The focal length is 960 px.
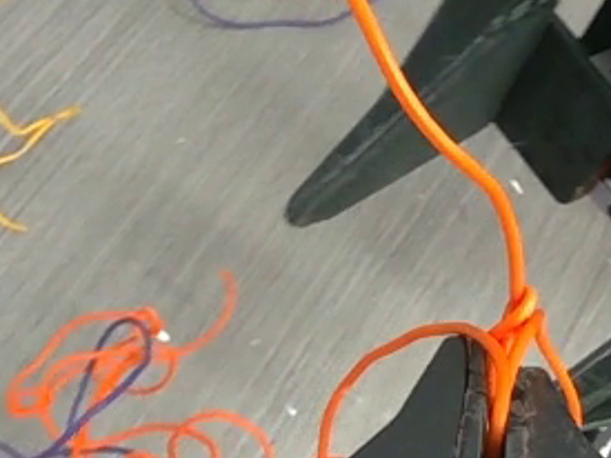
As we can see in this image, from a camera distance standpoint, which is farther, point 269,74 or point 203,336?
point 269,74

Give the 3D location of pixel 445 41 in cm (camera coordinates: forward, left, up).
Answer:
(25.2, -3.7, 4.9)

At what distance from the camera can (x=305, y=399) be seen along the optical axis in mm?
423

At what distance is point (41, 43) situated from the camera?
415 mm

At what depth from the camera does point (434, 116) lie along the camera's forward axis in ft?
0.87

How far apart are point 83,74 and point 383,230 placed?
14.2 cm

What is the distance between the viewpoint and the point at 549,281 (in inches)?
18.62

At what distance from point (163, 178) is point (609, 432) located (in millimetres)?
247

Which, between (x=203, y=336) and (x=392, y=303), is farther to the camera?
(x=392, y=303)

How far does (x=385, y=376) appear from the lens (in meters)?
0.43

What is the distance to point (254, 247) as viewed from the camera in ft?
1.40

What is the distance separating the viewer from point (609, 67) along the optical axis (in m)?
0.26

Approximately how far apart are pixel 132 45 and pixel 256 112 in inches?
2.25

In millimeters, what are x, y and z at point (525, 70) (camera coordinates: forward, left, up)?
(280, -65, 47)

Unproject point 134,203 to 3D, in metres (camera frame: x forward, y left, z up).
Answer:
(0.415, 0.066, 0.010)

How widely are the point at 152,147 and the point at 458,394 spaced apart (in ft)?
1.05

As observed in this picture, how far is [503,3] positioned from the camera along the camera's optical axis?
0.24 meters

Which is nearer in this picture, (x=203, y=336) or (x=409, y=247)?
(x=203, y=336)

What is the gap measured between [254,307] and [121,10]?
0.14 m

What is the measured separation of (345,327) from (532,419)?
1.085 feet

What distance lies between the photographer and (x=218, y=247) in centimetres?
42.3
